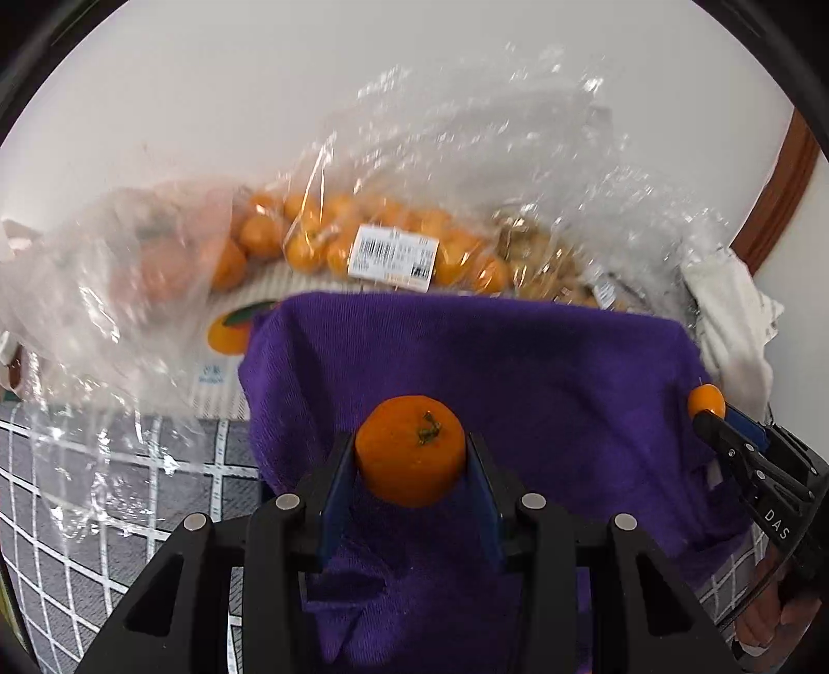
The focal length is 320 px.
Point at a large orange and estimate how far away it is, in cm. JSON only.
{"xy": [410, 448], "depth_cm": 10.1}
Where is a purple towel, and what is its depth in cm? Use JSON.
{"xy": [574, 396], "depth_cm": 19.0}
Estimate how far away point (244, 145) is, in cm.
20.2
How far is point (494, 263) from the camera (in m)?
0.231
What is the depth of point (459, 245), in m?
0.224
